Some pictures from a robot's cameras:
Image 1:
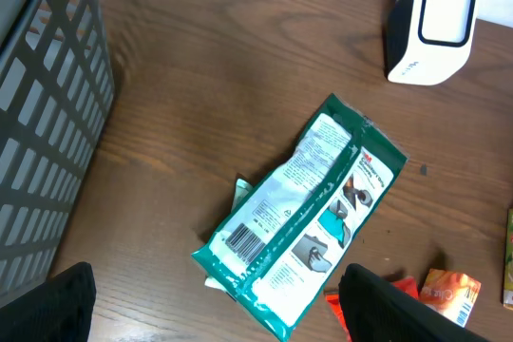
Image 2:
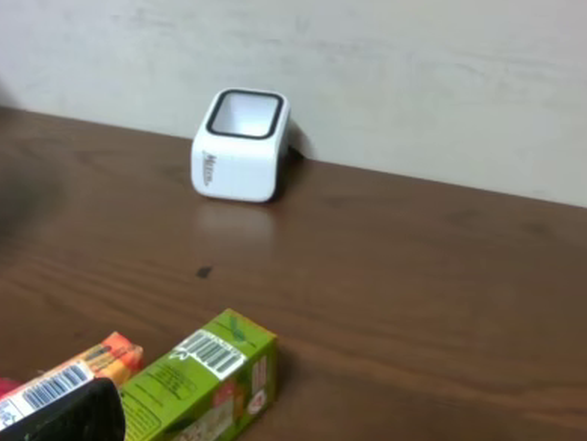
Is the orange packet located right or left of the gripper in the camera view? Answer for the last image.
left

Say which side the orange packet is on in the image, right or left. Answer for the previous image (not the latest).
right

